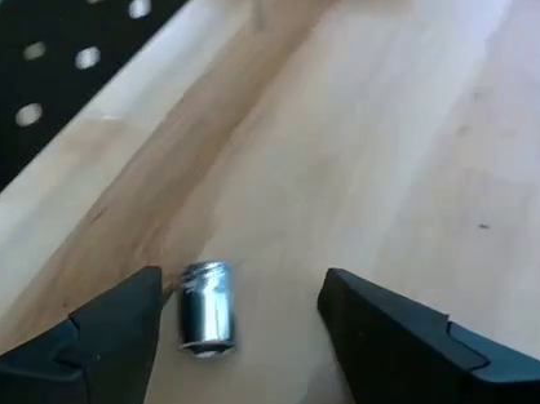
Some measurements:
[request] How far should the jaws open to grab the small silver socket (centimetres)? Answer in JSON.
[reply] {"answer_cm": 1.3}
